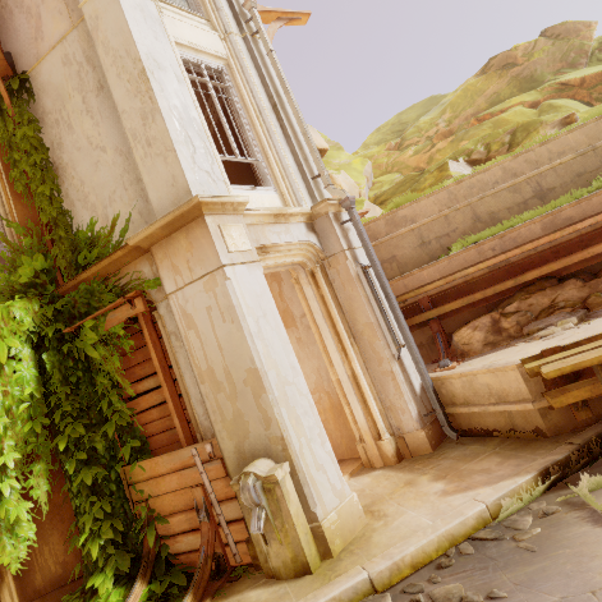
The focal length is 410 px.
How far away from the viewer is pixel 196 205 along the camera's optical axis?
16.7 ft

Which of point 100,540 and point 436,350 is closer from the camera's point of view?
point 100,540

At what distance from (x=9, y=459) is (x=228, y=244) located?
4.23 m

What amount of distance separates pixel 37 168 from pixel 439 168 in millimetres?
11506

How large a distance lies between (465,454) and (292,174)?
5355 millimetres

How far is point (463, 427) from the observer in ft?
22.7

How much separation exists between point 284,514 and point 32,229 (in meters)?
5.84

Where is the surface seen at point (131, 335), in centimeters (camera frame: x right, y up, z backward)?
(-267, -54, -631)

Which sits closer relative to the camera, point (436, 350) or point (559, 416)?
point (559, 416)

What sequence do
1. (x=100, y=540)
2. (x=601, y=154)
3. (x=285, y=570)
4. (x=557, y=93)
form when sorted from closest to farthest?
(x=285, y=570)
(x=100, y=540)
(x=601, y=154)
(x=557, y=93)

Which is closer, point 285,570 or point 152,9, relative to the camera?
point 285,570

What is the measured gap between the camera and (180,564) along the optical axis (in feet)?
18.2

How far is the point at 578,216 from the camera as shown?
7888 millimetres

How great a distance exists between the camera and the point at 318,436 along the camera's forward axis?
522 cm

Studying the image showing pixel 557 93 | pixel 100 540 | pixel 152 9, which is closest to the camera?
pixel 100 540

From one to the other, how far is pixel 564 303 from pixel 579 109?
11.4 meters

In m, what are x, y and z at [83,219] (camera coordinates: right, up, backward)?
(-3.50, 1.32, -6.38)

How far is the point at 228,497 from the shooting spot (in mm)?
5269

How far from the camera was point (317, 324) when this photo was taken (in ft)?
24.0

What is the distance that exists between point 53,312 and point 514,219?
8762 mm

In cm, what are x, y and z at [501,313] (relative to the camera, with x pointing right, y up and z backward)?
(371, -23, -781)

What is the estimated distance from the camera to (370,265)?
7116 mm

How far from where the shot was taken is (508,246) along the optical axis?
8329 millimetres
